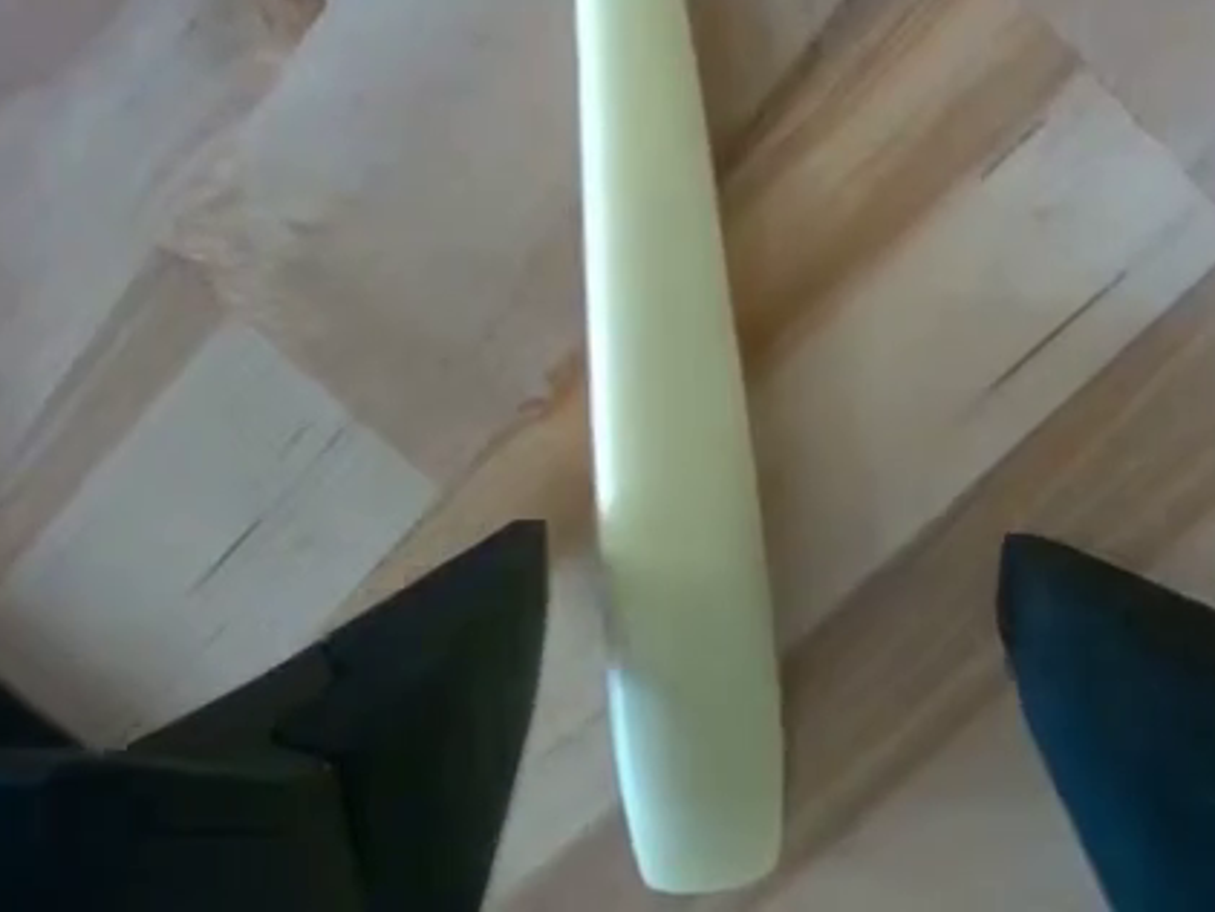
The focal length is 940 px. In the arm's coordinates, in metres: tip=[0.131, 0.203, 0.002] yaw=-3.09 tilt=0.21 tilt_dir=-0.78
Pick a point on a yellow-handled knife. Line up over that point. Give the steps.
Yellow-handled knife: at (668, 393)
Going straight down, the gripper lands at: (775, 563)
Gap right in the image ≈ -0.010 m
Gap up in the image ≈ 0.023 m
Image right, in the arm's axes = (cos(yaw), sin(yaw)) = (cos(-3.09), sin(-3.09)) = (-0.999, -0.052)
Image up, in the arm's axes = (-sin(yaw), cos(yaw)) = (0.052, -0.999)
Move = gap right · image right + gap up · image up = -0.010 · (-0.999, -0.052) + 0.023 · (0.052, -0.999) = (0.011, -0.022) m
Goal = tip + move = (0.131, 0.203) + (0.011, -0.022) = (0.142, 0.181) m
Distance to move = √(0.011² + (-0.022)²) = 0.025 m
Lined up to begin with (within 0.02 m)? 0.025 ≥ 0.02, so no
